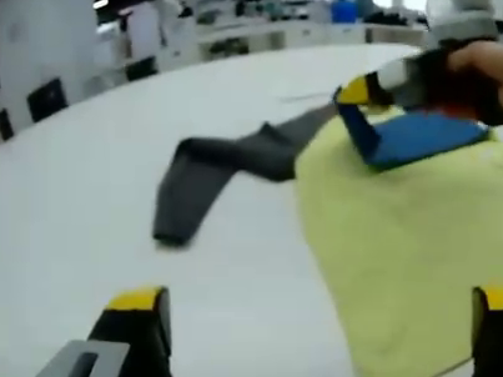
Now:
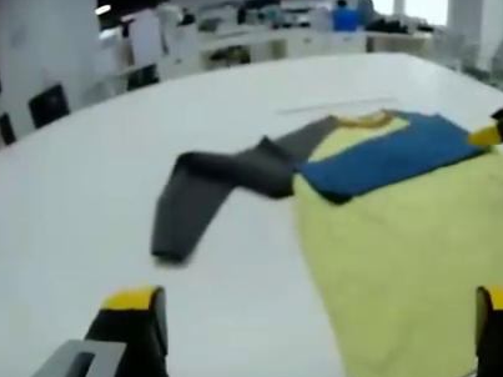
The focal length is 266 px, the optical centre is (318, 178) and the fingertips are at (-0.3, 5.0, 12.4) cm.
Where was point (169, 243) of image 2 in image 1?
[170, 227]
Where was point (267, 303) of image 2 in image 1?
[270, 285]
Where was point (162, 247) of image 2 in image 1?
[164, 231]
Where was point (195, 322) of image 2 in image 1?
[197, 305]
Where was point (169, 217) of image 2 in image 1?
[170, 202]
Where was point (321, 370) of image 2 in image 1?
[325, 352]
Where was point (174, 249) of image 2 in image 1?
[175, 232]
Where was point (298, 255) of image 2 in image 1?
[301, 238]
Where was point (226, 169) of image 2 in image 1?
[228, 154]
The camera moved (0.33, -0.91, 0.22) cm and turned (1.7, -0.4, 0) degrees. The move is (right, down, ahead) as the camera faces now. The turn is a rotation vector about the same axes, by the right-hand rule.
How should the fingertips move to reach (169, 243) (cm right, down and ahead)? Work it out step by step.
In image 1: (170, 227)
Lens distortion: too large to triangulate
Depth ≈ 23.4 cm
Right of the camera ≈ -15.2 cm
Down from the camera ≈ 6.6 cm
Offset = (right, down, depth) - fingertips = (-15.2, 6.6, 23.4) - (-0.3, 5.0, 12.4) = (-14.9, 1.6, 11.0) cm
Is that point where the fingertips would close? no
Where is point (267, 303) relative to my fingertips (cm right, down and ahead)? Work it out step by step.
In image 1: (270, 285)
Lens distortion: too large to triangulate
Depth ≈ 19.4 cm
Right of the camera ≈ -4.1 cm
Down from the camera ≈ 10.0 cm
Offset = (right, down, depth) - fingertips = (-4.1, 10.0, 19.4) - (-0.3, 5.0, 12.4) = (-3.8, 5.0, 7.0) cm
Is that point where the fingertips would close? no
